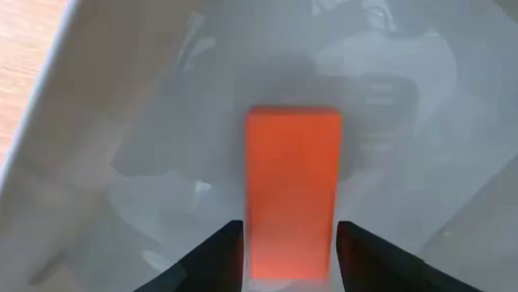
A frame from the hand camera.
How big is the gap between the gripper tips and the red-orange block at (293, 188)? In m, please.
The red-orange block at (293, 188) is 0.020 m away.
